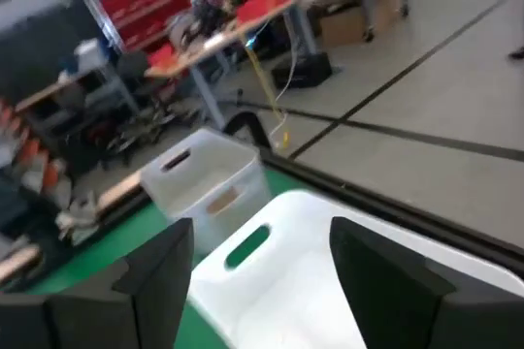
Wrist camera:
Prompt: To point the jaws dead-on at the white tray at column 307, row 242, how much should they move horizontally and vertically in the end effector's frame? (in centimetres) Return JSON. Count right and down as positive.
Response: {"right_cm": 6.5, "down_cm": 11.5}

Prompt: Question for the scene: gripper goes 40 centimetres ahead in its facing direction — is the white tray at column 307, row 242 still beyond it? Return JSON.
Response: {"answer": false}

